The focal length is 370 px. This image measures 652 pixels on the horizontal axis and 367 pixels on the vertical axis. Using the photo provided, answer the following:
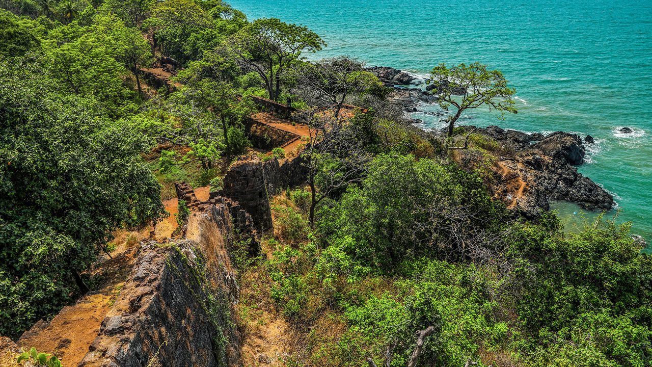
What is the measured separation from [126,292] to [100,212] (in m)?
5.10

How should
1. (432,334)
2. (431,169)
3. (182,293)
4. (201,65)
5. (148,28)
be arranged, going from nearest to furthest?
(182,293), (432,334), (431,169), (201,65), (148,28)

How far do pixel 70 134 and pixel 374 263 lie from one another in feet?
44.0

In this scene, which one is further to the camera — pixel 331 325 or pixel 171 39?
pixel 171 39

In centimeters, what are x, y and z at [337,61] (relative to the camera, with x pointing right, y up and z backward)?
(140, 1425, -4272)

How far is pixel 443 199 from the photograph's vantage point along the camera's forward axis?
751 inches

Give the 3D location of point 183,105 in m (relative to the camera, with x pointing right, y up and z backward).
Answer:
(-11.46, 6.23, -29.33)

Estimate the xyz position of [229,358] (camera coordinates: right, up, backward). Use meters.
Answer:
(-3.02, -5.46, -11.44)

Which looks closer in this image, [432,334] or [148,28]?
[432,334]

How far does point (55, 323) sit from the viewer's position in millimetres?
8656

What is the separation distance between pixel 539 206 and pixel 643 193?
1250cm

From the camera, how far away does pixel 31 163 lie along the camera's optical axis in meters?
9.80

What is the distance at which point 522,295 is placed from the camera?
1570 centimetres

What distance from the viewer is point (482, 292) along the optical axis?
15.7 m

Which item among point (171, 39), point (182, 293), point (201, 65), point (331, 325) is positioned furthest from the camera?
point (171, 39)

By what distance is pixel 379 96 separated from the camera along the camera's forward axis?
3794 centimetres

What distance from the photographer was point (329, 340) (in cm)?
1313

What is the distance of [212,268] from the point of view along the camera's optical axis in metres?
12.3

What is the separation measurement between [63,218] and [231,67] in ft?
112

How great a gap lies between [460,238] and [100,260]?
16.7 metres

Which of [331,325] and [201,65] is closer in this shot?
[331,325]

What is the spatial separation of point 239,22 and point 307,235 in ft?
144

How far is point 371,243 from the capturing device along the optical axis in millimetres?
18516
